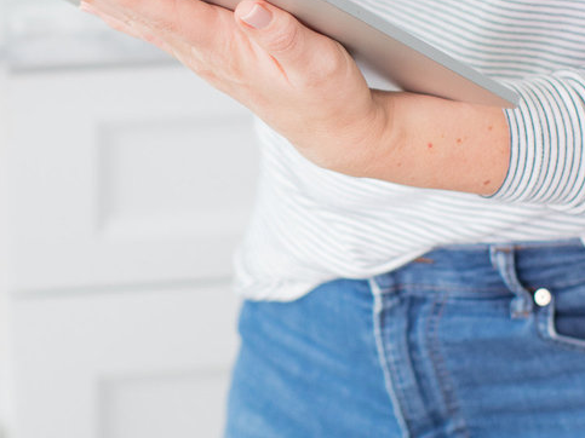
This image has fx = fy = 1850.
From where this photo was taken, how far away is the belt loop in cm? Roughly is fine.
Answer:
Approximately 94 cm.
